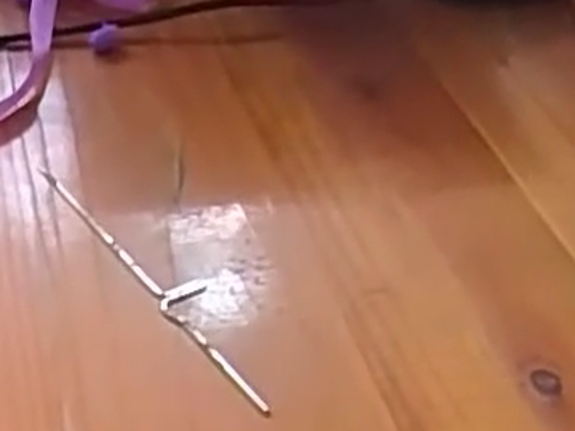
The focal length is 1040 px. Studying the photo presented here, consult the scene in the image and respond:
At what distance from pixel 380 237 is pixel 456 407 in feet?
0.22

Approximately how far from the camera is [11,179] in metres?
0.34

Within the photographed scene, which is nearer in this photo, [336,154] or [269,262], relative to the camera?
[269,262]

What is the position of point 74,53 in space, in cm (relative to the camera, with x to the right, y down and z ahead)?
(-8.2, -6.2, 40.0)

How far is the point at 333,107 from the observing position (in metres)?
0.39

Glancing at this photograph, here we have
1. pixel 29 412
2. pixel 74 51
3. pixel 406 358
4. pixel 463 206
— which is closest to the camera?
pixel 29 412

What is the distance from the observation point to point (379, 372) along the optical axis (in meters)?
0.29

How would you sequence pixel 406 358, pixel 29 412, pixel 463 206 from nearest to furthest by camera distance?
1. pixel 29 412
2. pixel 406 358
3. pixel 463 206

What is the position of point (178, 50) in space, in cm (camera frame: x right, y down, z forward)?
(-4.3, -6.5, 41.3)

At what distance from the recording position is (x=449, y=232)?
336 millimetres

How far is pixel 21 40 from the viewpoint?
0.40 m

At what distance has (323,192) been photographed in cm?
35.3

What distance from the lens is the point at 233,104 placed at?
39.2 centimetres

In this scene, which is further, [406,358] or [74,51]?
[74,51]

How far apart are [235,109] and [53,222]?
0.308ft

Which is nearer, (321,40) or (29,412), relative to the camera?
(29,412)

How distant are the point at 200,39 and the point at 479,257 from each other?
15.8cm

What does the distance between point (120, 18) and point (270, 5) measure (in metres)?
0.06

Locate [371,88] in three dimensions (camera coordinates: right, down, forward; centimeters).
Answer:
(3.2, -4.8, 39.6)

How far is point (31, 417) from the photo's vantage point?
0.872 ft

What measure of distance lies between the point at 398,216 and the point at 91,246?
10.0 centimetres

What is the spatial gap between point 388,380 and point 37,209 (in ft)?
0.40

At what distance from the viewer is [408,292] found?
1.026 feet
